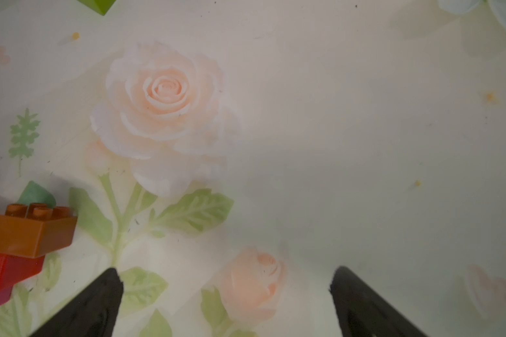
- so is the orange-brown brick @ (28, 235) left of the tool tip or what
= yes
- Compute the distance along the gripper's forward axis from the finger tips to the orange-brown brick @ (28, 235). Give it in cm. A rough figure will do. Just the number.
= 3
